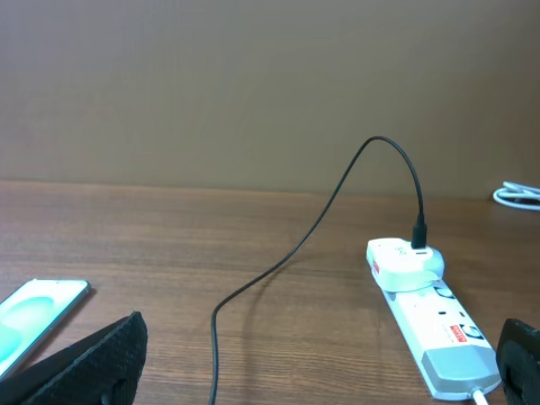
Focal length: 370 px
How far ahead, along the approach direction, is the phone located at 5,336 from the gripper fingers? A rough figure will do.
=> 0.16 metres
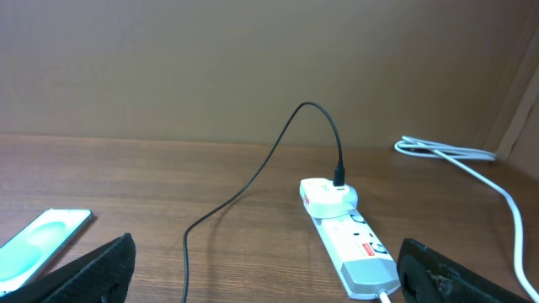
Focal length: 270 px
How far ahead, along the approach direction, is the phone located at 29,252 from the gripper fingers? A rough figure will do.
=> 0.16 metres
